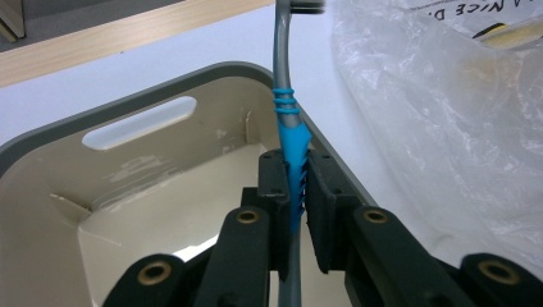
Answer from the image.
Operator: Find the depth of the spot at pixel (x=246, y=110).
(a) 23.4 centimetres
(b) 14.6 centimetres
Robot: a
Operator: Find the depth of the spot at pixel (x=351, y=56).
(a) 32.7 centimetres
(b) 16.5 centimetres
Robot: a
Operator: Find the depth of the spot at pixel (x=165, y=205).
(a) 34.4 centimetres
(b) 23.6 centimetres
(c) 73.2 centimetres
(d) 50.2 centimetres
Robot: b
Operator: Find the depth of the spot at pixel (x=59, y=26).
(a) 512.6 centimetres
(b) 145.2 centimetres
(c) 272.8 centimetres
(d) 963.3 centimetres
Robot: b
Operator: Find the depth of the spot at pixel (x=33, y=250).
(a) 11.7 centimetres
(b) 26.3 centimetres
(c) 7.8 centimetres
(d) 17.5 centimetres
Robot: d
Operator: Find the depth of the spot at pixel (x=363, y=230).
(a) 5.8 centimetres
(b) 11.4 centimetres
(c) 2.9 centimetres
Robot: a
